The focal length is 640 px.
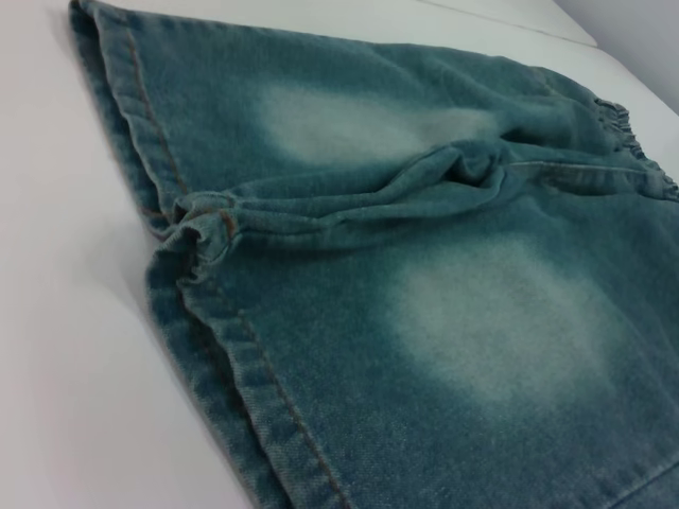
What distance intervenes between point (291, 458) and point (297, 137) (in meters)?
0.194

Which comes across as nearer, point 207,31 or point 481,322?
point 481,322

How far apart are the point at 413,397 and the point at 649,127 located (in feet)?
1.977

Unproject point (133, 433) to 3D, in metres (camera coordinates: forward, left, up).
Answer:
(0.197, 0.060, -0.053)

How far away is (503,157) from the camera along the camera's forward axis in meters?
0.401

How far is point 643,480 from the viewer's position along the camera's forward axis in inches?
11.51

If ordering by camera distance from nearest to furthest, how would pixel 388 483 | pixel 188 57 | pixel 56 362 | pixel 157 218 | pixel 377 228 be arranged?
pixel 56 362 < pixel 388 483 < pixel 157 218 < pixel 377 228 < pixel 188 57

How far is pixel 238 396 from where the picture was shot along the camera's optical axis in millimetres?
221

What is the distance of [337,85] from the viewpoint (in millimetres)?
417

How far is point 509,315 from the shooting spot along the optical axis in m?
0.332

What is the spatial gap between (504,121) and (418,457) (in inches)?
11.06

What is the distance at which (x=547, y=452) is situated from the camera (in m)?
0.275

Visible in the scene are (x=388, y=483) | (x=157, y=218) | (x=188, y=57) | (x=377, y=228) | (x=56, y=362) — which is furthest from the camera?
(x=188, y=57)

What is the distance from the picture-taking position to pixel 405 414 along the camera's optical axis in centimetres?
25.0

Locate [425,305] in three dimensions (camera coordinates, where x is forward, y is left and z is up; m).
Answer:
(0.304, -0.044, -0.022)

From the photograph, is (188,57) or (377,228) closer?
(377,228)

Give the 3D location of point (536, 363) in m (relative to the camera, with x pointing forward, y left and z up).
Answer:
(0.315, -0.098, -0.051)

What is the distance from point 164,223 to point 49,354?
7.4 cm

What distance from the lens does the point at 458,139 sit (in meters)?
0.411

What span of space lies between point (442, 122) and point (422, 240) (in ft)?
0.418

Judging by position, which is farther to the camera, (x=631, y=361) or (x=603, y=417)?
(x=631, y=361)

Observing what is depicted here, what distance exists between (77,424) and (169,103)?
178 millimetres

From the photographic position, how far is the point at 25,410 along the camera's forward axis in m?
0.186
